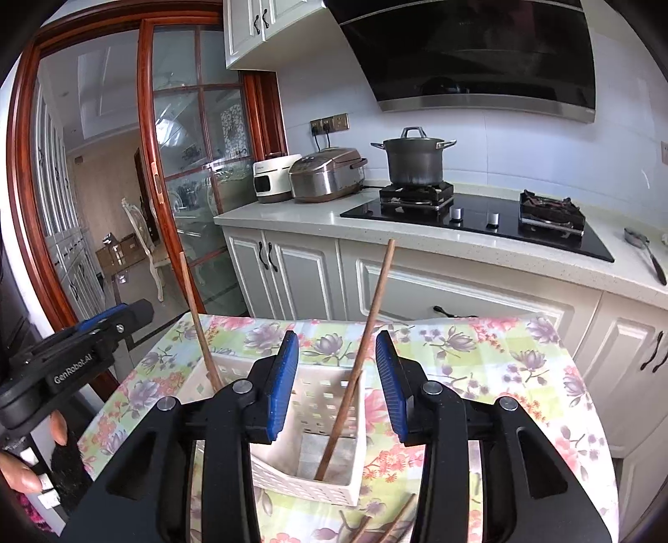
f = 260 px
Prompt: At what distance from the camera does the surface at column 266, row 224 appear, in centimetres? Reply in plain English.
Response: The estimated depth of the surface at column 266, row 224 from the camera is 94.3 cm.

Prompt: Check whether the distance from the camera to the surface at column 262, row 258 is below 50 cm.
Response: no

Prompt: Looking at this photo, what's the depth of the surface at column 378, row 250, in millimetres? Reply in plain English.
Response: The surface at column 378, row 250 lies at roughly 692 mm from the camera.

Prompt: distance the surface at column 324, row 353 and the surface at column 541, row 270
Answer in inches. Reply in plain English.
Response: The Euclidean distance from the surface at column 324, row 353 to the surface at column 541, row 270 measures 18.3 in.

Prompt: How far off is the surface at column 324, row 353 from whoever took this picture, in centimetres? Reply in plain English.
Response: The camera is separated from the surface at column 324, row 353 by 40.9 cm.

